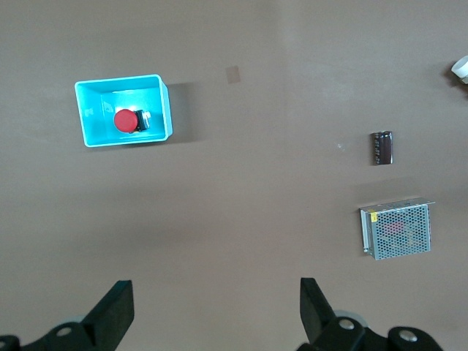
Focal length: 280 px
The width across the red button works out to thirty-eight millimetres.
